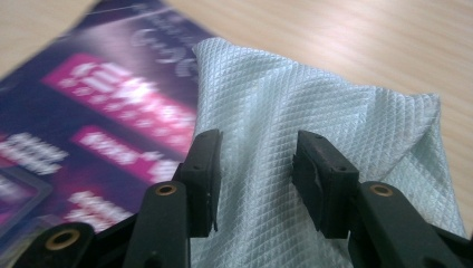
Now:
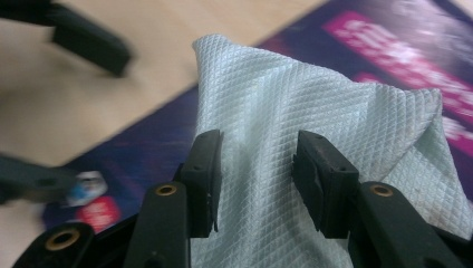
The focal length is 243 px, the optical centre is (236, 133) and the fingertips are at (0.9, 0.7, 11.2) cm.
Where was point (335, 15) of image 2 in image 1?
[60, 62]
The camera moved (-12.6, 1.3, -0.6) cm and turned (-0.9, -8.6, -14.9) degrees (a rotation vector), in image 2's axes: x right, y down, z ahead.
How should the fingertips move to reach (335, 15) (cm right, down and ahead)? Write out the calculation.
Same point in image 1: (60, 62)
Lens distortion: small
Without the rotation = (60, 62) rotated by (0.9, 8.6, 14.9) degrees = (131, 29)
Shift in x = 131 - 335 = -204 px
Pixels from centre = 131 - 236 = -105 px
Depth = (focal length * move right - pixels from centre * move ahead) / shift = (243 * (-12.6) - (-105) * (-0.6)) / (-204) = (-3061.8 - 63) / (-204) = -3124.8 / (-204) = 15.3 cm
Right of the camera = (x - centre x) * depth / focal length = (335 - 236) * 15.3 / 243 = 6.2 cm
Down from the camera = (y - centre y) * depth / focal length = (15 - 133) * 15.3 / 243 = -7.4 cm
From the fingertips = (right, down, depth) - fingertips = (6.2, -7.4, 15.3) - (0.9, 0.7, 11.2) = (5.3, -8.1, 4.1) cm
Between the fingers? no
